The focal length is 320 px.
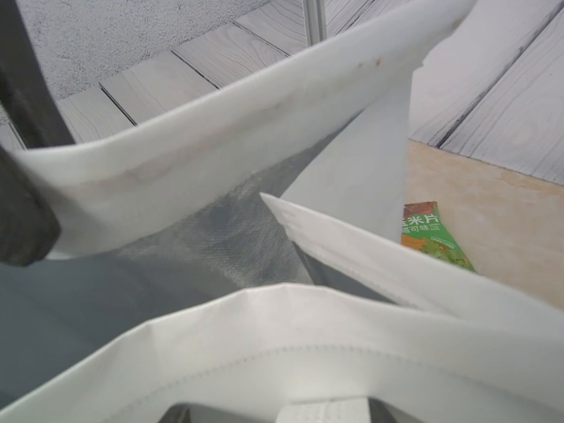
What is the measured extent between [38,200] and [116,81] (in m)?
0.519

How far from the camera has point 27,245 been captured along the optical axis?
7.3 centimetres

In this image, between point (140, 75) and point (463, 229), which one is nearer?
point (463, 229)

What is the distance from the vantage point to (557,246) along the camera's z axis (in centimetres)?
36.3

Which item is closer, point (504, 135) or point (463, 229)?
point (463, 229)

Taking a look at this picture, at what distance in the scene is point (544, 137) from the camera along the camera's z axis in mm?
444

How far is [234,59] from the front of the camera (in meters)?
0.604

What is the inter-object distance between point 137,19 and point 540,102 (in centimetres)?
58.2

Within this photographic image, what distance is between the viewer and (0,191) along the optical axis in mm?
67

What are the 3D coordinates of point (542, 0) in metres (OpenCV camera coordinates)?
(0.310, -0.234, 0.406)

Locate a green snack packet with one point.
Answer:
(433, 242)

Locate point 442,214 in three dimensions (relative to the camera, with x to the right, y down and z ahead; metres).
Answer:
(0.212, 0.005, 0.429)

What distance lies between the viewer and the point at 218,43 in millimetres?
583

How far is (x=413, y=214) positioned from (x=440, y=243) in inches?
2.03

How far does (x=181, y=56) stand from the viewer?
21.87 inches

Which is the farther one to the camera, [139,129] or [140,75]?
[140,75]

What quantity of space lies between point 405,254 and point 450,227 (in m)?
0.375

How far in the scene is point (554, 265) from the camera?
0.346 m
